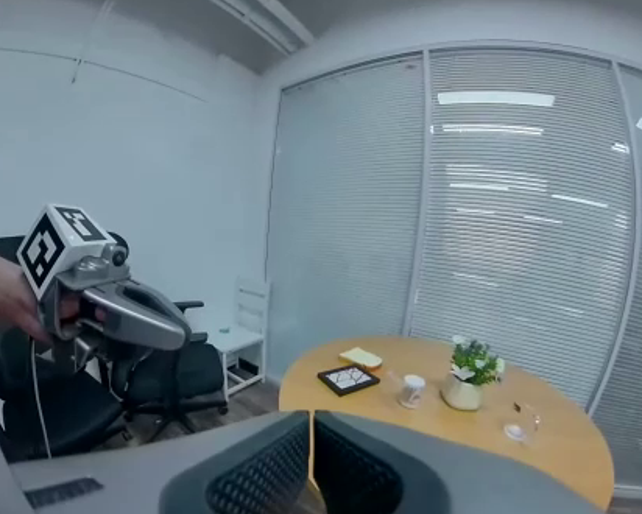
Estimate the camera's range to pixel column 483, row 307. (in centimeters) 102
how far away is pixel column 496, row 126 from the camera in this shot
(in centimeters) 101
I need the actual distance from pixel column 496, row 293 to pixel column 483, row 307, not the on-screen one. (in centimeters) 9
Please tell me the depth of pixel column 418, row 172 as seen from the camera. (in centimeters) 124
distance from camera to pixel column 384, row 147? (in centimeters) 134
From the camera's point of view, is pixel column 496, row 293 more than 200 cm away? no
